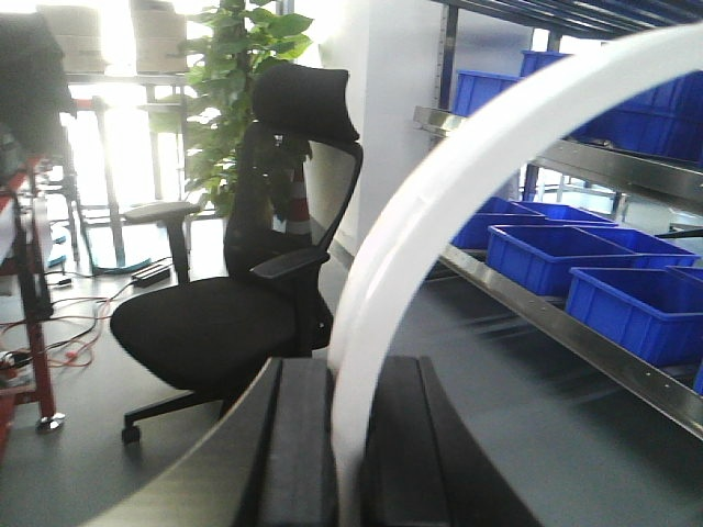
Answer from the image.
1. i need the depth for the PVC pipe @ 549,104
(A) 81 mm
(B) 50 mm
A
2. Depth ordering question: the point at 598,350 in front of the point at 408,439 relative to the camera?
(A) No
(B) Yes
A
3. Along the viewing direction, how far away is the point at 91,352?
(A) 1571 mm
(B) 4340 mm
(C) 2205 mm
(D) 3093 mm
C
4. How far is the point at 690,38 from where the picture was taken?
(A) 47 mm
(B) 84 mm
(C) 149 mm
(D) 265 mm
B
